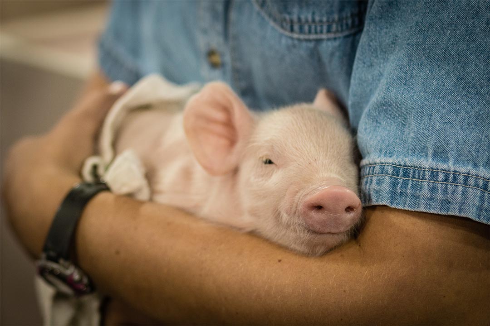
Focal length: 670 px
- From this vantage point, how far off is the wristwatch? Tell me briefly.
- About 45.6 centimeters.
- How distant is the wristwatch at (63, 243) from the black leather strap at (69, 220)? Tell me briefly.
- Around 1.6 centimeters.
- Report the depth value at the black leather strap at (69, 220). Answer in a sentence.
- I'd say 45.7 centimeters.
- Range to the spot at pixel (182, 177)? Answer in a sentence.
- The camera is 51.3 centimeters from the spot at pixel (182, 177).
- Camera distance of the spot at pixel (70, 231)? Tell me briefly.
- Somewhere near 45.4 centimeters.
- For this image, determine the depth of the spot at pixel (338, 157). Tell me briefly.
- Somewhere near 45.0 centimeters.
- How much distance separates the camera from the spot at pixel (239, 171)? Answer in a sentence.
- It's roughly 49.3 centimeters from the lens.
